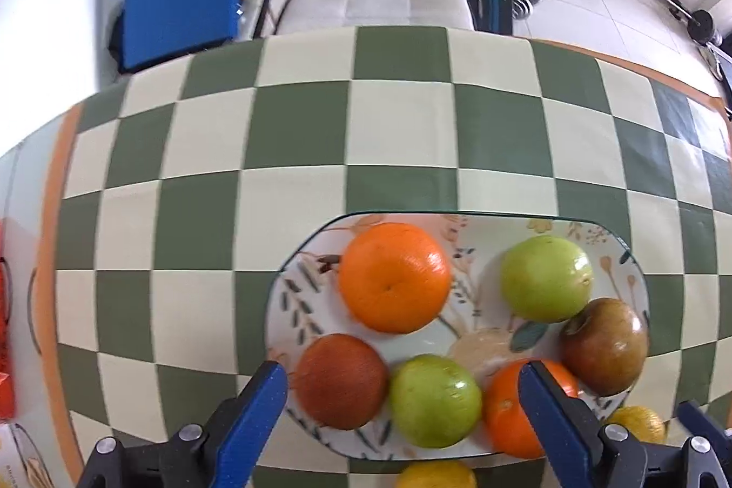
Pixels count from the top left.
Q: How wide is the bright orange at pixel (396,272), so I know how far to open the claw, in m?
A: 0.058 m
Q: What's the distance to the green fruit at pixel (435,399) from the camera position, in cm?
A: 16.1 cm
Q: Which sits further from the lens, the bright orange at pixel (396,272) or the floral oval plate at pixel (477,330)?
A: the floral oval plate
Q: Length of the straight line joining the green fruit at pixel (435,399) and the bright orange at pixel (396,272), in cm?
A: 6.8 cm
